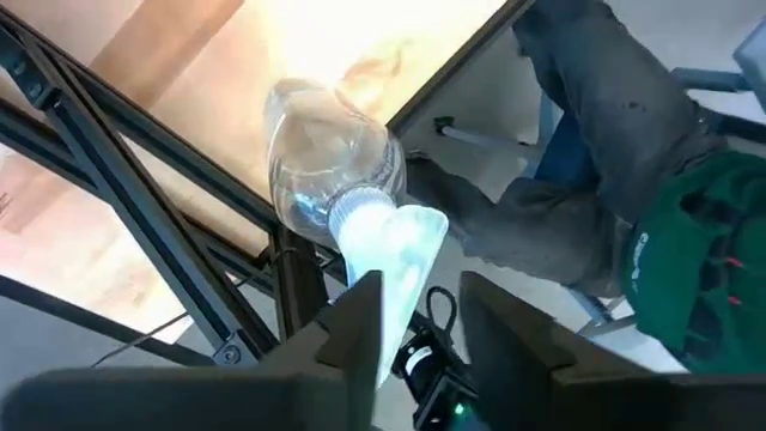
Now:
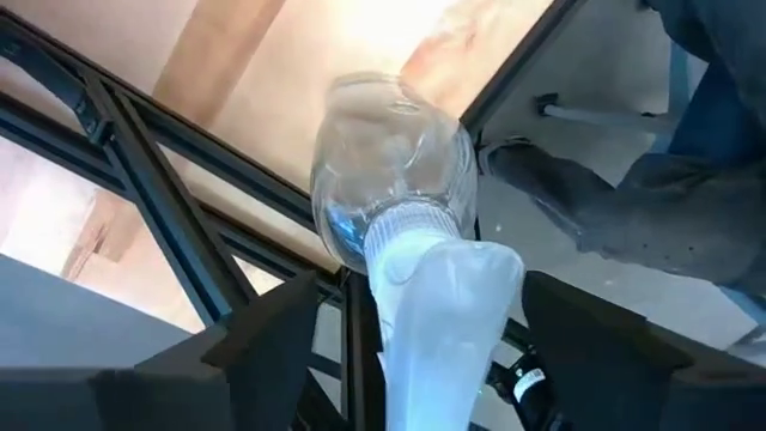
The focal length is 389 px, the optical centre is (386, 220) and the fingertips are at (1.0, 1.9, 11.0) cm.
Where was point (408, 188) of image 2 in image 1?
[359, 177]
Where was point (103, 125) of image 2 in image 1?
[49, 91]
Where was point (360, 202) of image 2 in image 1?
[321, 185]
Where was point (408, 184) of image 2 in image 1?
[359, 174]
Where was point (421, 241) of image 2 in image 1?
[381, 213]
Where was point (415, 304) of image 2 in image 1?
[380, 252]
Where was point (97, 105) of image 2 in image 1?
[43, 71]
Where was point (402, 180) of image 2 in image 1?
[354, 171]
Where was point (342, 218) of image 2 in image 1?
[310, 200]
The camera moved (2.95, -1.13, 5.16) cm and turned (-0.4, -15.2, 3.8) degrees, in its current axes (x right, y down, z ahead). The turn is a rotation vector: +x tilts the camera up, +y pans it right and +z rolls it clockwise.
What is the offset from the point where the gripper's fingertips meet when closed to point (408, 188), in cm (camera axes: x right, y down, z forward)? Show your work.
In image 1: (359, 177)
Lens distortion: small
Corrected for the turn = (359, 177) rotated by (0.4, 15.2, -3.8) degrees = (460, 172)
Shift in x = 460 - 408 = 52 px
Pixels from centre = 460 - 386 = 74 px
Depth = (focal length * move right - pixels from centre * move ahead) / shift = (389 * 2.95 - 74 * 5.16) / 52 = (1147.55 - 381.84) / 52 = 765.71 / 52 = 14.7 cm
Right of the camera = (x - centre x) * depth / focal length = (408 - 386) * 14.7 / 389 = 0.8 cm
Down from the camera = (y - centre y) * depth / focal length = (188 - 220) * 14.7 / 389 = -1.2 cm
From the fingertips = (right, down, depth) - fingertips = (0.8, -1.2, 14.7) - (1.0, 1.9, 11.0) = (-0.2, -3.1, 3.7) cm
Between the fingers? no
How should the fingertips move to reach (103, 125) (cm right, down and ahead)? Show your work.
In image 1: (49, 91)
Lens distortion: small
Corrected for the turn = (49, 91) rotated by (0.4, 15.2, -3.8) degrees = (192, 125)
Shift in x = 192 - 103 = 89 px
Pixels from centre = 192 - 386 = -194 px
Depth = (focal length * move right - pixels from centre * move ahead) / shift = (389 * 2.95 - (-194) * 5.16) / 89 = (1147.55 - (-1001.04)) / 89 = 2148.59 / 89 = 24.1 cm
Right of the camera ~ -17.8 cm
Down from the camera ~ -6.0 cm
From the fingertips = (right, down, depth) - fingertips = (-17.8, -6.0, 24.1) - (1.0, 1.9, 11.0) = (-18.8, -7.9, 13.1) cm
Between the fingers? no
